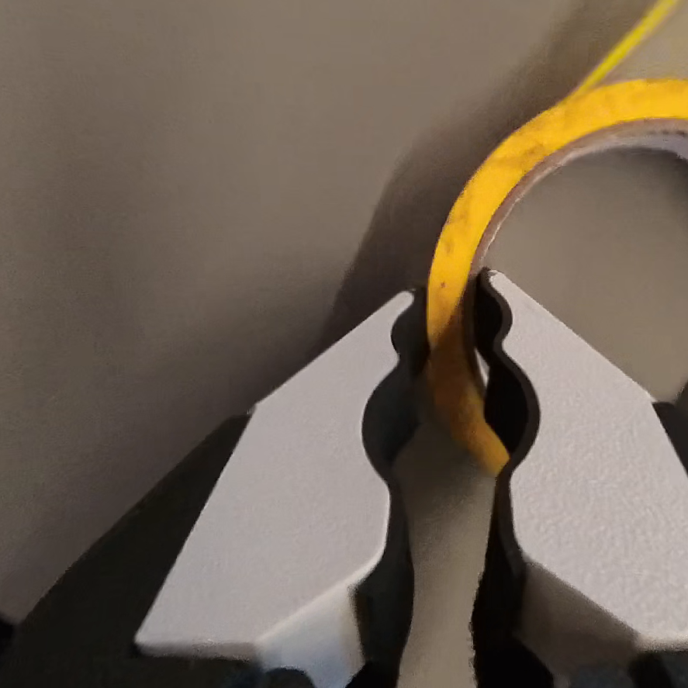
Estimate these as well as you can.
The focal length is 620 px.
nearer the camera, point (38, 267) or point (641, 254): point (641, 254)
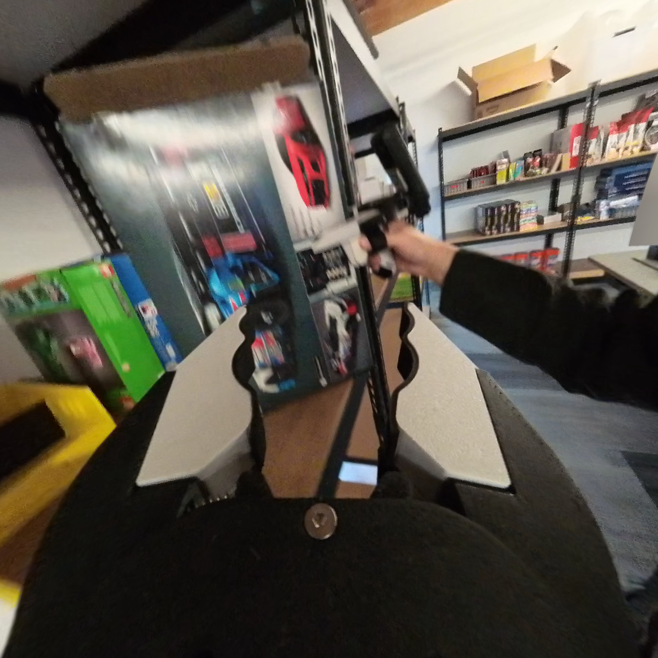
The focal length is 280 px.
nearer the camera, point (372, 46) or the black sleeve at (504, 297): the black sleeve at (504, 297)
